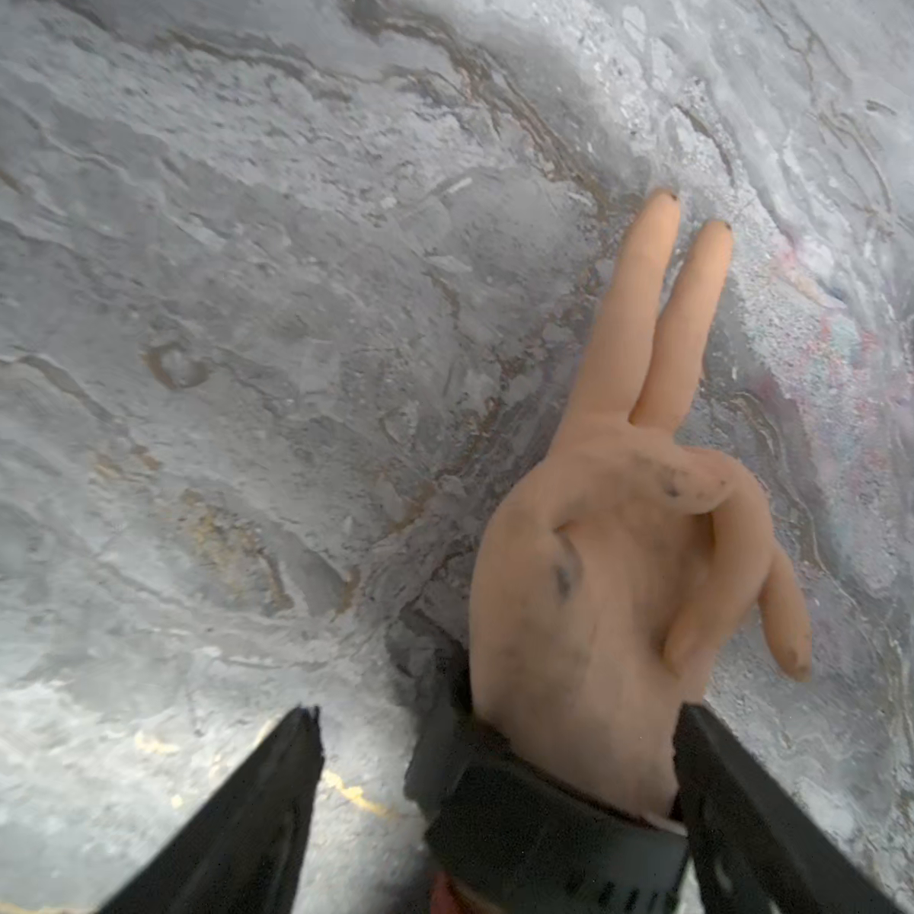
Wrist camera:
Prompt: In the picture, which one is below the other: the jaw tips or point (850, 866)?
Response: point (850, 866)

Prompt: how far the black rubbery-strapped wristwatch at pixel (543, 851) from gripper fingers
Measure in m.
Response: 0.037

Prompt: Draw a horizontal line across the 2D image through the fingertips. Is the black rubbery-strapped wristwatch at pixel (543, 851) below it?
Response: yes

